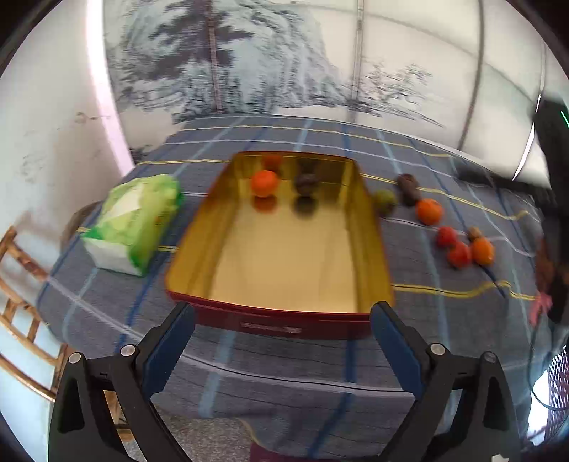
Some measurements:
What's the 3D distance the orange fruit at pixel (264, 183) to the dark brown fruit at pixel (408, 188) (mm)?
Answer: 212 mm
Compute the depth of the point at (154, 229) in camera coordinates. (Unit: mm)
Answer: 217 mm
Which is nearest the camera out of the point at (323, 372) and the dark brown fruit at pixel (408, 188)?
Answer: the point at (323, 372)
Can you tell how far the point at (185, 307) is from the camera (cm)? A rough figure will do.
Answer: 10 cm
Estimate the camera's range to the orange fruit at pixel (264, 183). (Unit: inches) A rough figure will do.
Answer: 11 in
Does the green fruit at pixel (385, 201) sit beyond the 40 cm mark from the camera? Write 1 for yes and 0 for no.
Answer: 0
